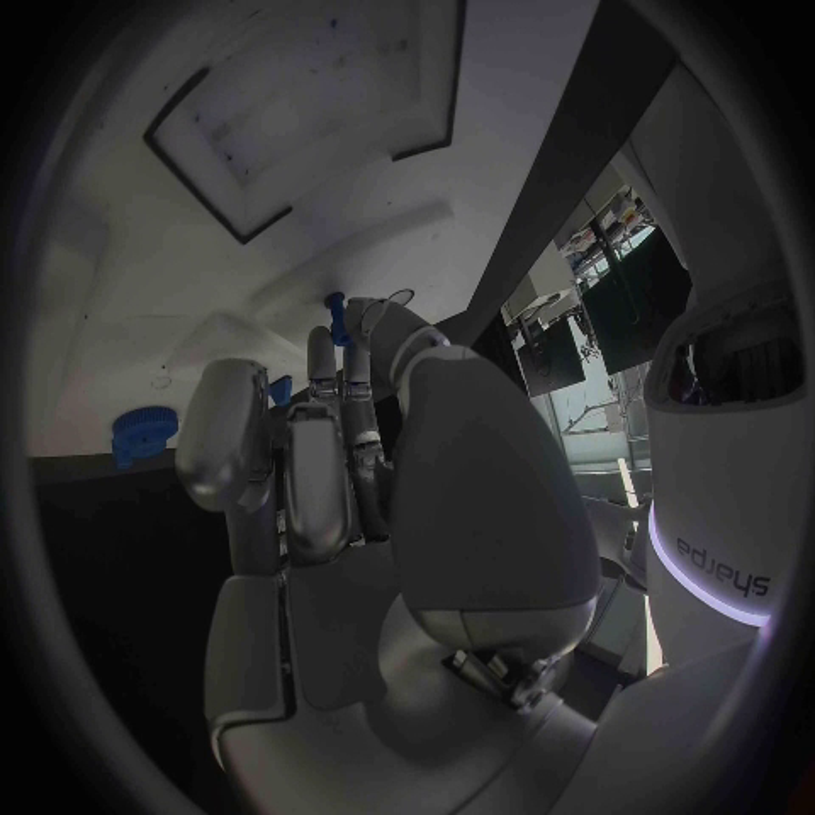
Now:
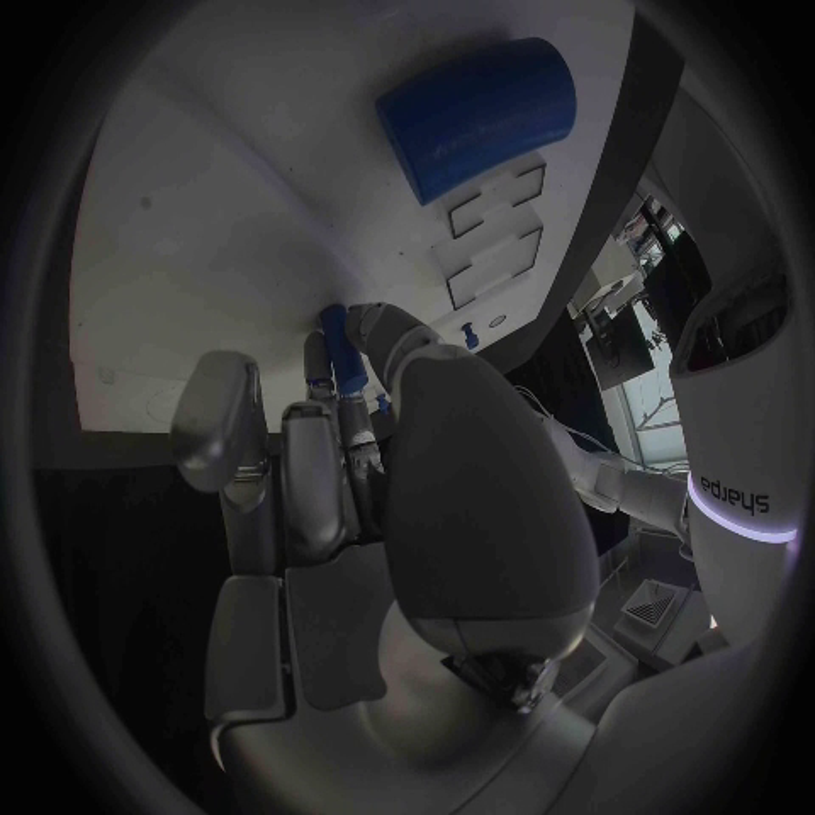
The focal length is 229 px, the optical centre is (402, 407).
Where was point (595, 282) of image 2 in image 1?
[531, 290]
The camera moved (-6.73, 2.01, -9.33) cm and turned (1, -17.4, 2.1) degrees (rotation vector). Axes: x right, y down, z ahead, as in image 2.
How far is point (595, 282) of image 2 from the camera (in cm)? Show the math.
Same point in image 1: (531, 290)
Lens distortion: too large to triangulate
Depth by eye ≈ 102.6 cm
